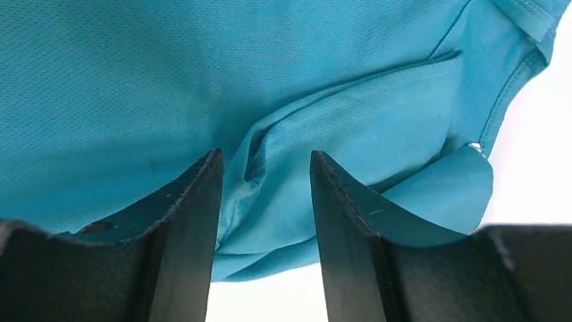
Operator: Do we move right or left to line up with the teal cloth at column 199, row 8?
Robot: left
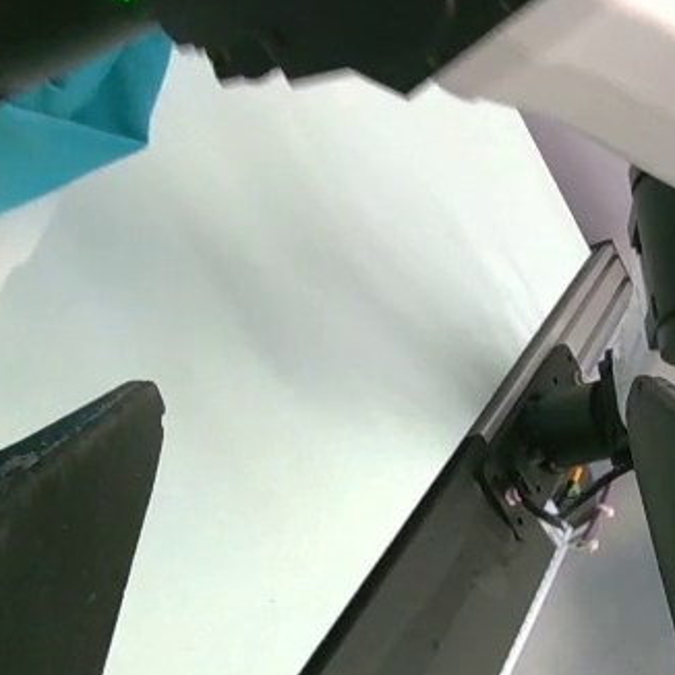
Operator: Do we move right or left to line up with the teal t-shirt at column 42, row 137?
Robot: left
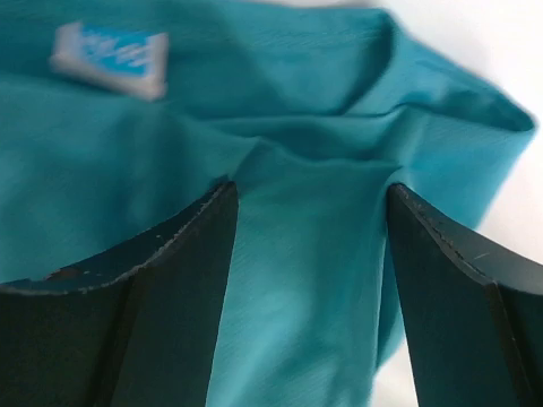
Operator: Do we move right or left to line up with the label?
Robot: left
